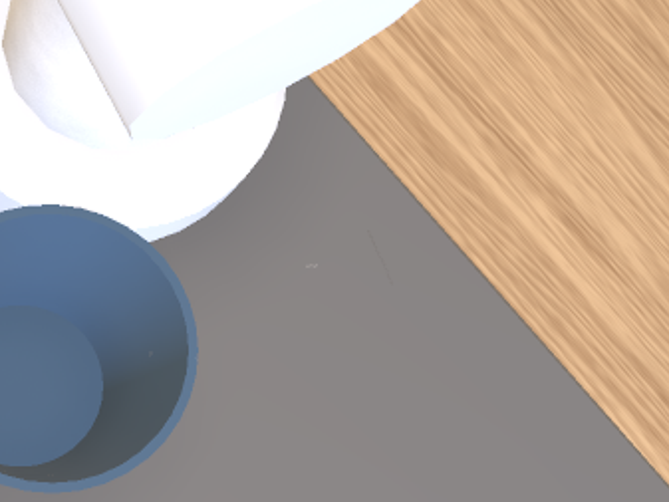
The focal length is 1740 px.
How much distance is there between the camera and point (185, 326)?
1.759 feet

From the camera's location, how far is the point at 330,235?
64.2 cm

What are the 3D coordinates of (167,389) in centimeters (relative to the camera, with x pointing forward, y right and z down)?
(54.2, -5.2, 4.3)

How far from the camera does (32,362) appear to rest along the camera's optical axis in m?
0.596

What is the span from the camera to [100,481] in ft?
1.697

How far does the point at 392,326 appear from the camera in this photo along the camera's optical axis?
2.104 feet

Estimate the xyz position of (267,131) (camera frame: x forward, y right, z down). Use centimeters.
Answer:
(60.8, -2.3, -4.1)

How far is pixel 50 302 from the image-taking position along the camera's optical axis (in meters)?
0.595

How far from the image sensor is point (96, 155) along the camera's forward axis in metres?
0.586

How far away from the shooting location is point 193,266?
2.048ft

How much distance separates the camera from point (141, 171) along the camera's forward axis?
1.935 ft
